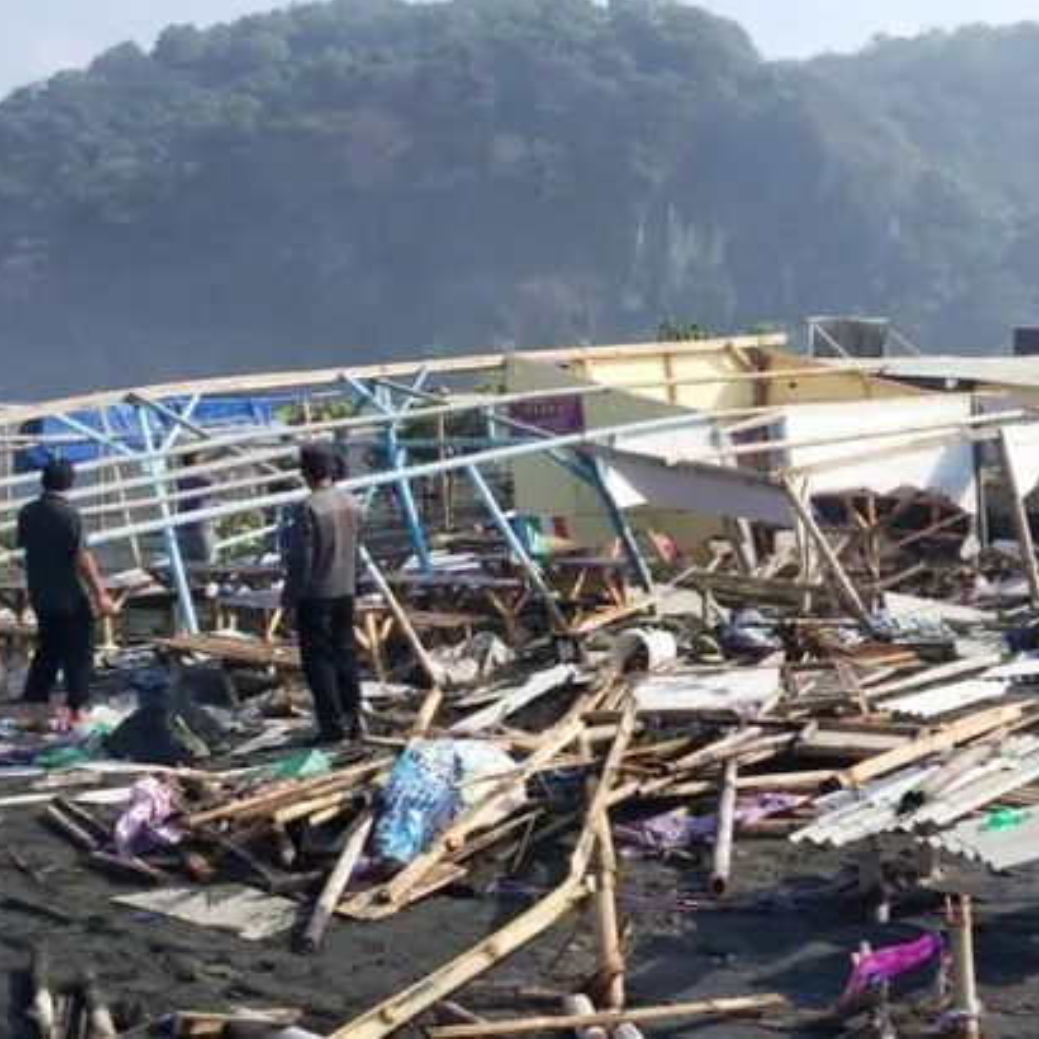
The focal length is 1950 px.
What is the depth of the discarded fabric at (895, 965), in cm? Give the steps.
Endpoints: (846, 980), (943, 942)
True span: about 36.1 cm
Span in pixels = sqrt((943 - 846)^2 + (980 - 942)^2) = 104 px
Distance = focal length * true span / span in pixels = 1950 * 36.1 / 104 = 676.9 cm
